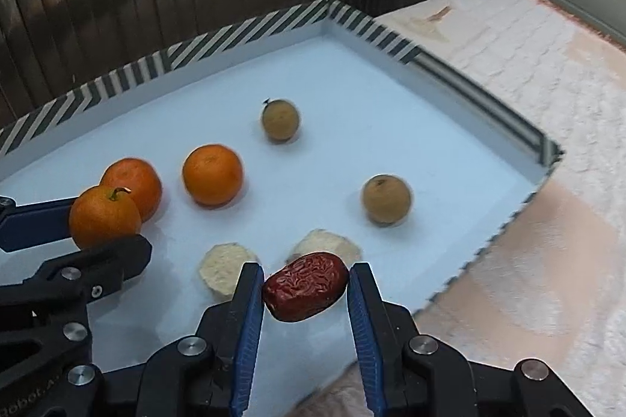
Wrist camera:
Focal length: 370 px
Tip to tip, the red date near (x=311, y=282) measures about 29 mm.
The red date near (x=311, y=282) is roughly 19 mm across.
From the lens, the red date near (x=311, y=282) is about 115 mm away.
